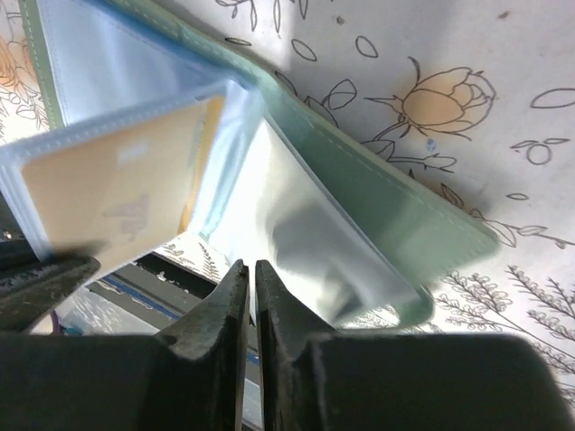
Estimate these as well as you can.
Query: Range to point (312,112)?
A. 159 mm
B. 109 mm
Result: B.
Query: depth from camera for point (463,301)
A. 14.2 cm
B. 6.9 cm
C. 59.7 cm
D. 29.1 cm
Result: A.
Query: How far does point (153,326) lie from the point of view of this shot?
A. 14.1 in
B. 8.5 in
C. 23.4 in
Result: A.
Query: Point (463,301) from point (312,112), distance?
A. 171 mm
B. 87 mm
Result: B.
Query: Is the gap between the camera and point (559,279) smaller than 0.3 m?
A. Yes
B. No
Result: A.
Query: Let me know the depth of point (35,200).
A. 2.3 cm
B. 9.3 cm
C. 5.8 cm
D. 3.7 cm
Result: B.
